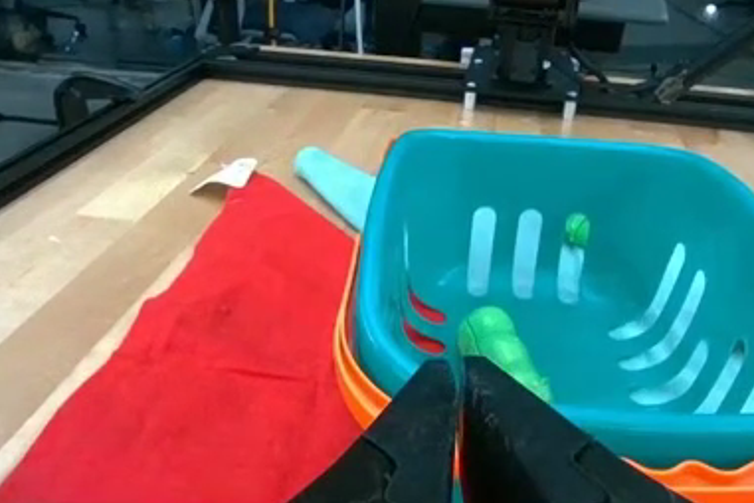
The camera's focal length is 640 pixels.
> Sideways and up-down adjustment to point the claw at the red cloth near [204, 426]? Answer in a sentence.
Relative to where the gripper currently aims, the red cloth near [204, 426] lies 93 mm left and 98 mm down.
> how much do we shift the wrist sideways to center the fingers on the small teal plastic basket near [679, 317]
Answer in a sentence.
For the fingers to line up with the small teal plastic basket near [679, 317], the hand should shift 129 mm right.
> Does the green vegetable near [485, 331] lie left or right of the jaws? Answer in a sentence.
The green vegetable near [485, 331] lies to the gripper's right.
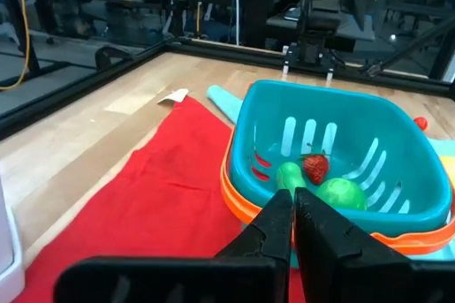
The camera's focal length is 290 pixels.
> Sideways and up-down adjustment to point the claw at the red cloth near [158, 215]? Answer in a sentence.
Relative to where the gripper currently aims, the red cloth near [158, 215] lies 104 mm left and 87 mm down.
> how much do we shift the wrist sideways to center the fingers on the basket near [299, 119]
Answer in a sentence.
For the fingers to line up with the basket near [299, 119], the hand should shift 39 mm right.
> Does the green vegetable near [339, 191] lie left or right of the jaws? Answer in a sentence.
The green vegetable near [339, 191] lies to the gripper's right.
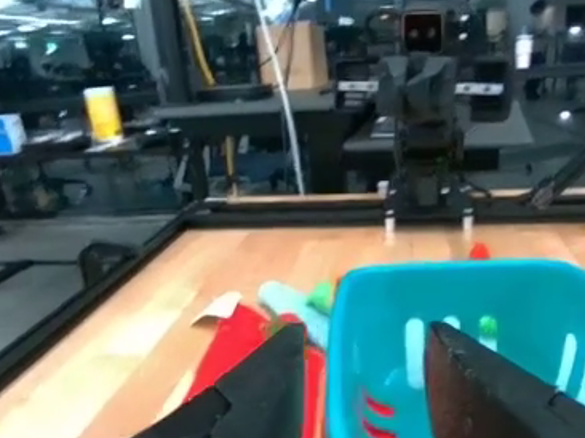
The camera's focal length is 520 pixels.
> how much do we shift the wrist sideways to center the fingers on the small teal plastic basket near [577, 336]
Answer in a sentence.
For the fingers to line up with the small teal plastic basket near [577, 336], the hand should shift 151 mm right.
